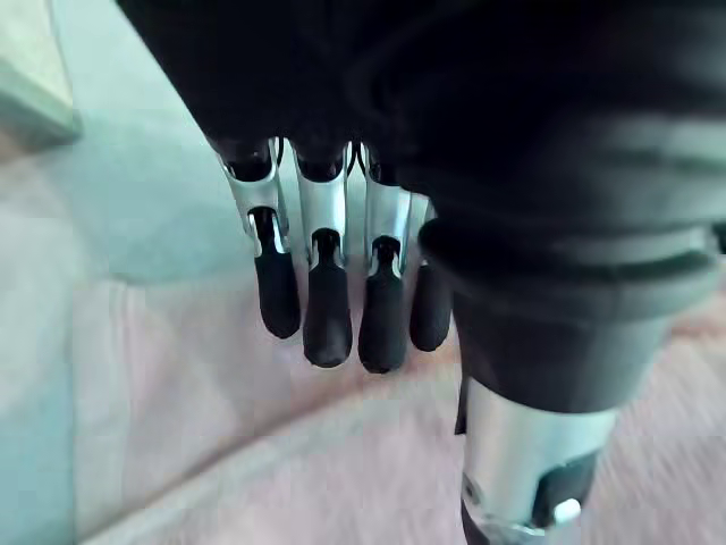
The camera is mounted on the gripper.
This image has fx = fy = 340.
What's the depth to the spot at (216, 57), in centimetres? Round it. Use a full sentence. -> From where the picture was taken, the spot at (216, 57) is about 6 centimetres away.
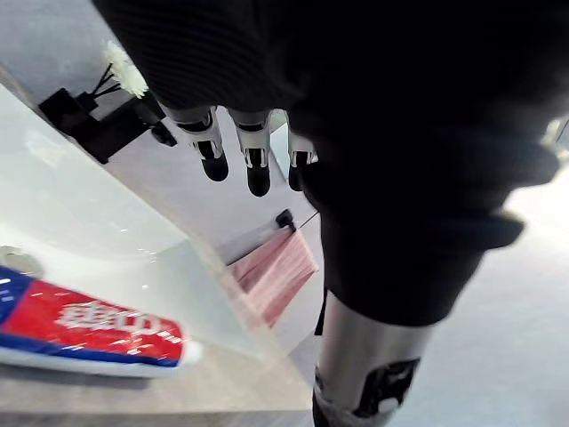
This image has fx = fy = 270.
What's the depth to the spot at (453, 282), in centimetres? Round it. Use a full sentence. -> From where the picture was taken, the spot at (453, 282) is about 6 centimetres away.
